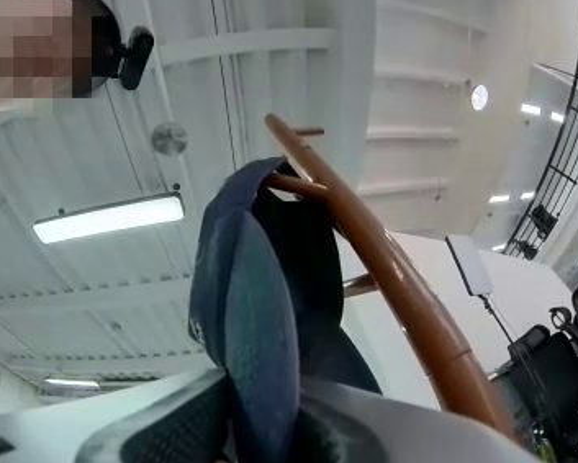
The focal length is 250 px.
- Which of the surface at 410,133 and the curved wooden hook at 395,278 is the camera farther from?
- The surface at 410,133 is more distant.
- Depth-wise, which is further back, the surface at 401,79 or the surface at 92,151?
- Looks like the surface at 401,79.
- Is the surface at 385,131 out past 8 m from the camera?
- No
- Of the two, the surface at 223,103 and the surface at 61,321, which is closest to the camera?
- The surface at 223,103 is closest.
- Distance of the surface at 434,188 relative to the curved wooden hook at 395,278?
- It comes to 7.87 m.
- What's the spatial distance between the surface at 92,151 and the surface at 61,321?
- Estimated: 2.70 m.
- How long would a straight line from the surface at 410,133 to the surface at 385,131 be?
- 0.66 m or so.
